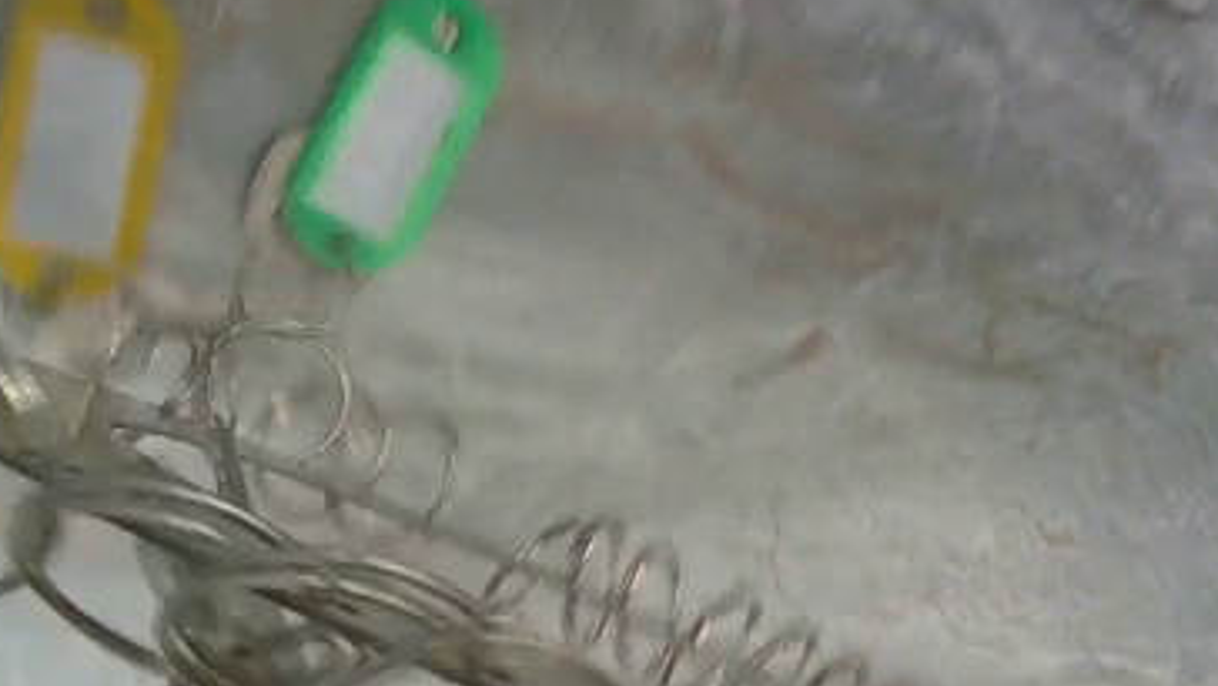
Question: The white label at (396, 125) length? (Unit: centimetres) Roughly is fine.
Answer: roughly 3 centimetres

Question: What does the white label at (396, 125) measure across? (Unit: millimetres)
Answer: roughly 15 millimetres

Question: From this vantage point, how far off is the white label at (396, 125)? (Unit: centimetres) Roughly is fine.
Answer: roughly 21 centimetres

